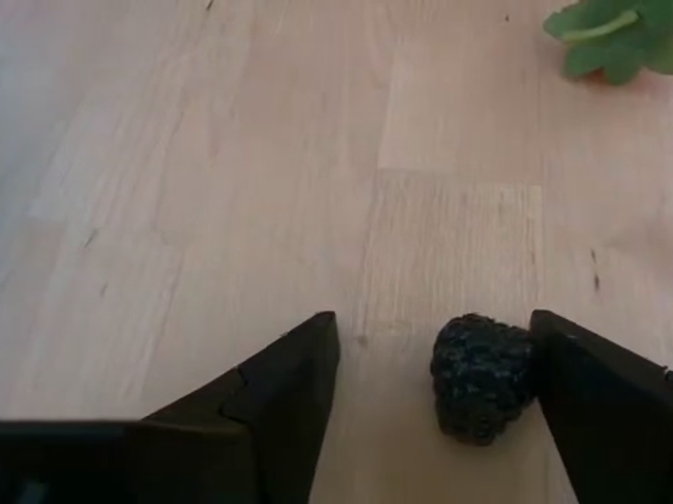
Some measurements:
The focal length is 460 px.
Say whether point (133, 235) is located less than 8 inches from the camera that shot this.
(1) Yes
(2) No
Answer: (1) Yes
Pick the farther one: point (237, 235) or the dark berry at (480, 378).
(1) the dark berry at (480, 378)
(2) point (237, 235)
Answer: (2) point (237, 235)
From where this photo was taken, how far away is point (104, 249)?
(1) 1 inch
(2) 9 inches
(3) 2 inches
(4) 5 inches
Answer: (4) 5 inches
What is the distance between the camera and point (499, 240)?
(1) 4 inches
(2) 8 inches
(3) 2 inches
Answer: (1) 4 inches
